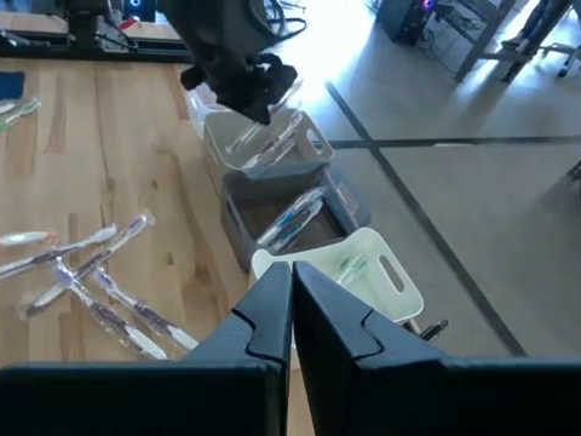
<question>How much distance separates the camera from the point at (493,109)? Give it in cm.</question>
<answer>It's about 310.8 centimetres away.</answer>
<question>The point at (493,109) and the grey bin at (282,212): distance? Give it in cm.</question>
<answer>I get 302.9 centimetres.</answer>
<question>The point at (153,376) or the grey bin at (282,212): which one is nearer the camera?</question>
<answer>Pretty sure it's the point at (153,376).</answer>
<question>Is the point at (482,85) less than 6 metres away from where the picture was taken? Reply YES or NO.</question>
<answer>YES</answer>
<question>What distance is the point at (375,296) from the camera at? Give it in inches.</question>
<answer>Somewhere near 22.3 inches.</answer>
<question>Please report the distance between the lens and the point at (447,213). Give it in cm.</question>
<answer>It's about 214.3 centimetres away.</answer>
